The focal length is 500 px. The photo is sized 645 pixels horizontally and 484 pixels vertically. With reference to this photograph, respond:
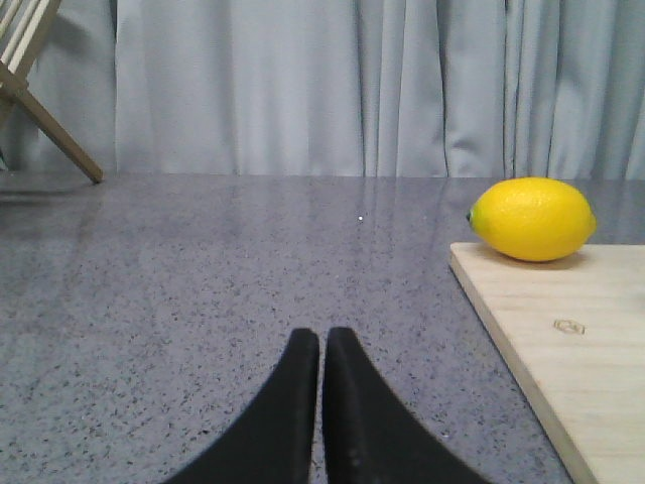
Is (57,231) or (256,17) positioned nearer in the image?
(57,231)

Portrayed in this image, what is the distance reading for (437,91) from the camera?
71.6cm

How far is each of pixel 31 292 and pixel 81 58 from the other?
439 mm

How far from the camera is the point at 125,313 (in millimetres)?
350

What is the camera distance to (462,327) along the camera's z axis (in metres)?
0.333

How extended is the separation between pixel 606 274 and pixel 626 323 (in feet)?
0.247

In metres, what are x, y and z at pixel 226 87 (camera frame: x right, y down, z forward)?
(-0.141, -0.196, 0.727)

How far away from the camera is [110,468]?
22.0 centimetres

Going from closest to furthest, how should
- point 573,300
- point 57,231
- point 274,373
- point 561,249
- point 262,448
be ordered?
1. point 262,448
2. point 274,373
3. point 573,300
4. point 561,249
5. point 57,231

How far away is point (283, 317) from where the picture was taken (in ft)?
1.131

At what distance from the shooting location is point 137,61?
0.690 metres

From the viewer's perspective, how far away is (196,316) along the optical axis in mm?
346

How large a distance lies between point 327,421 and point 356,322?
9.62 inches

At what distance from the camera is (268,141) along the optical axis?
2.455 ft

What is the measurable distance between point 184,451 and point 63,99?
639 mm

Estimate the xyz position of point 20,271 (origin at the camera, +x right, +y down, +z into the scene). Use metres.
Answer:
(-0.250, 0.041, 0.414)

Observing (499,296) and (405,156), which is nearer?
(499,296)

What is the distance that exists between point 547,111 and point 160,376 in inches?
25.75

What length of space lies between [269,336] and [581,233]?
0.780 ft

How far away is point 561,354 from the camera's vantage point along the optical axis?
0.272 metres

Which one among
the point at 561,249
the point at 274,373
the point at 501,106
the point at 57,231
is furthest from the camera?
the point at 501,106

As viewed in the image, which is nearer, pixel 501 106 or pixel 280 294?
pixel 280 294

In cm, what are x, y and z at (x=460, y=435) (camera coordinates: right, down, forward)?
(6.5, 10.2, 23.9)
